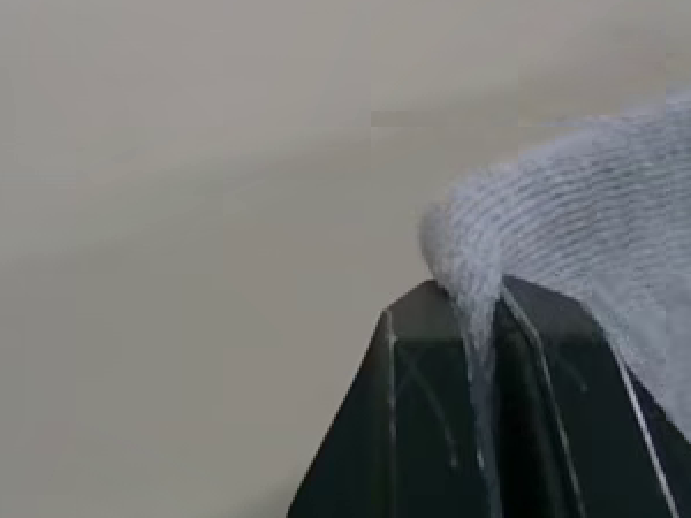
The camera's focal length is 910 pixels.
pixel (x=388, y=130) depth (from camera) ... 18 centimetres
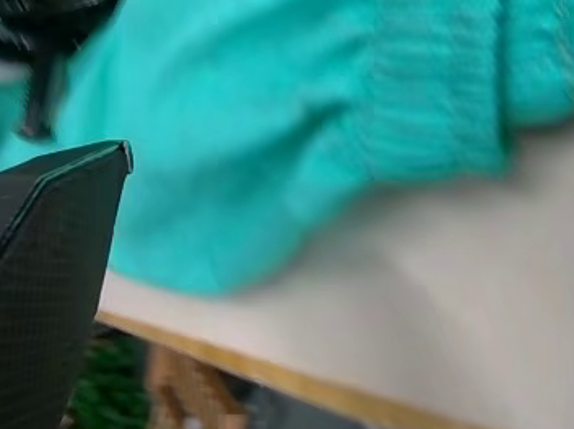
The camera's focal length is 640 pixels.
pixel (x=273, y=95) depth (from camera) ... 15 centimetres
